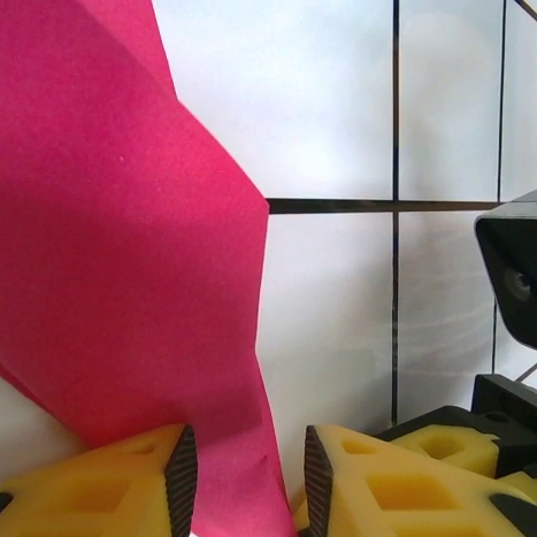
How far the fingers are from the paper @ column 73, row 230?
I'd put it at 5.5cm.
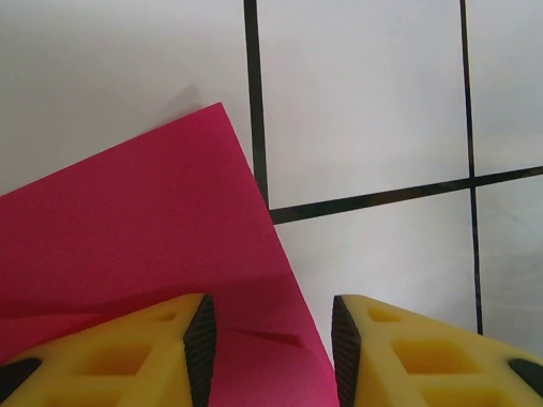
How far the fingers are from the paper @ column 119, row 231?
I'd put it at 3.8cm.
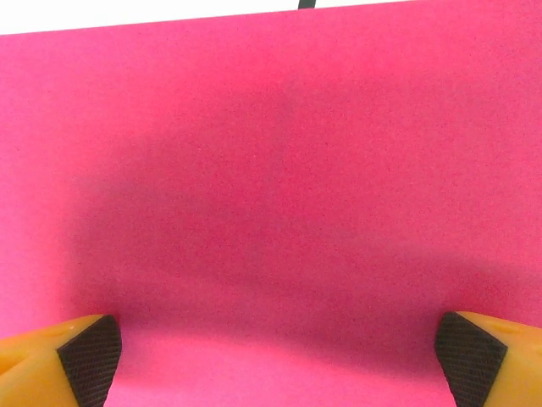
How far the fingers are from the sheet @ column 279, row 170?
I'd put it at 4.4cm.
